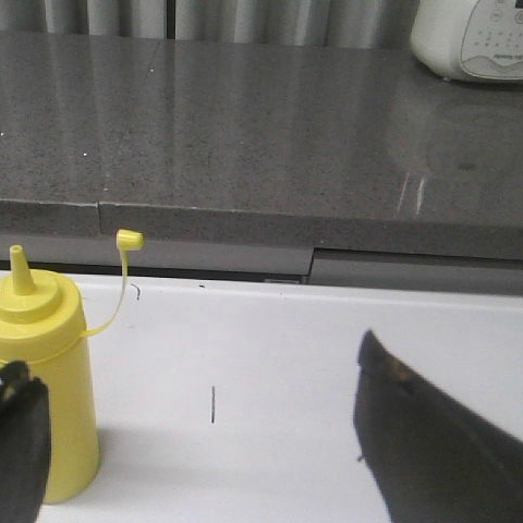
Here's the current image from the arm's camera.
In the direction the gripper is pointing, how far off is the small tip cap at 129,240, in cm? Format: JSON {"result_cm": 15.0}
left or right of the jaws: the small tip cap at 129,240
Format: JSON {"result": "left"}
